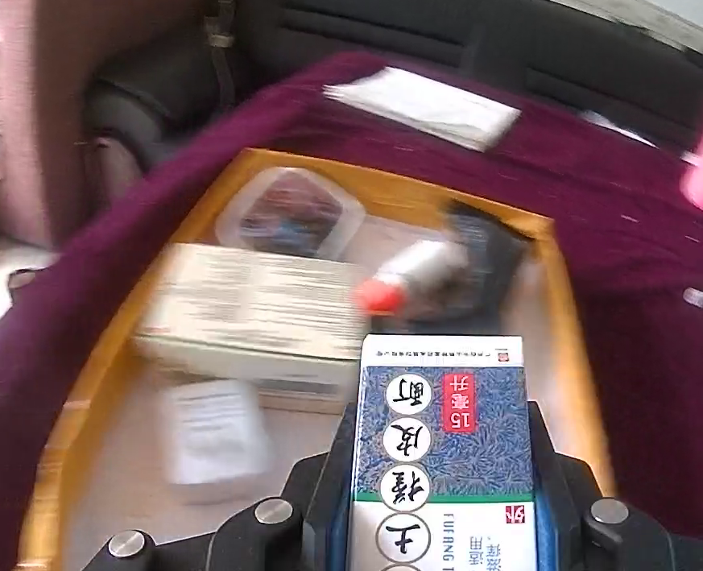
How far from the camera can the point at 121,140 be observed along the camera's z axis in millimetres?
1172

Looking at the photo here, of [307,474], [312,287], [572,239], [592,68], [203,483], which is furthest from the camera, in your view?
[592,68]

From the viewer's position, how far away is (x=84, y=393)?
0.184 meters

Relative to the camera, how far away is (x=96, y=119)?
1.152m

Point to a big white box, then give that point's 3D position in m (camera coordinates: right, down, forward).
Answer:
(250, 312), at (-0.048, 0.012, 0.228)

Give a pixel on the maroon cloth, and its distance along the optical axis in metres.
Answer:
(676,434), 0.255 metres

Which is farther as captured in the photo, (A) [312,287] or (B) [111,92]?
(B) [111,92]

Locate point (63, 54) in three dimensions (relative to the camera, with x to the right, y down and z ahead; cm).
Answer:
(-73.3, -55.4, 97.1)

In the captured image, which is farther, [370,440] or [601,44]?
[601,44]

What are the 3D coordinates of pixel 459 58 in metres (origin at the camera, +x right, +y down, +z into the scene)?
(0.301, -0.681, 1.343)

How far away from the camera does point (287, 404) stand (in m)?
0.229

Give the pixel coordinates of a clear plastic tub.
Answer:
(294,215)

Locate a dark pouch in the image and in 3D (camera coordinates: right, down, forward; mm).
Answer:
[483,263], at (80, -13, 295)

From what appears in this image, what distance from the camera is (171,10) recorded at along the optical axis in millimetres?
1265

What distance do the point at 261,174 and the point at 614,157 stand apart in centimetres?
48.8

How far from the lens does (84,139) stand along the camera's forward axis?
3.919 ft

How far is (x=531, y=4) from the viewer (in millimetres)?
1272

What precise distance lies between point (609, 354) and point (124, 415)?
0.299m

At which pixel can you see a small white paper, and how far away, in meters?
(213, 434), 0.194 meters

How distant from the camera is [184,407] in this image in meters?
0.202

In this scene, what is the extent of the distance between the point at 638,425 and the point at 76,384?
32.2cm

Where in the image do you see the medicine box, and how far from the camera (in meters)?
(447, 515), 0.088 meters

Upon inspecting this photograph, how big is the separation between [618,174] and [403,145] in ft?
0.931
